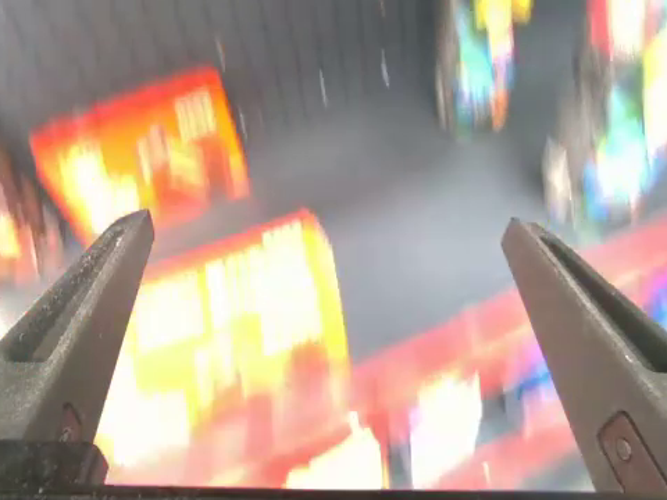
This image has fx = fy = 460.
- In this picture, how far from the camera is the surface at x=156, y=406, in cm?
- 24.9 cm
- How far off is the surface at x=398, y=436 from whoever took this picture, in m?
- 0.271 m
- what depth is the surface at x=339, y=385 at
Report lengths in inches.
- 11.5 in
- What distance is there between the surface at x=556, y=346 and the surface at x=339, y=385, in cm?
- 20.7 cm
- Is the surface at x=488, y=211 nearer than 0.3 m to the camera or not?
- nope
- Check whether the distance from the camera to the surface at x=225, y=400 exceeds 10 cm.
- yep
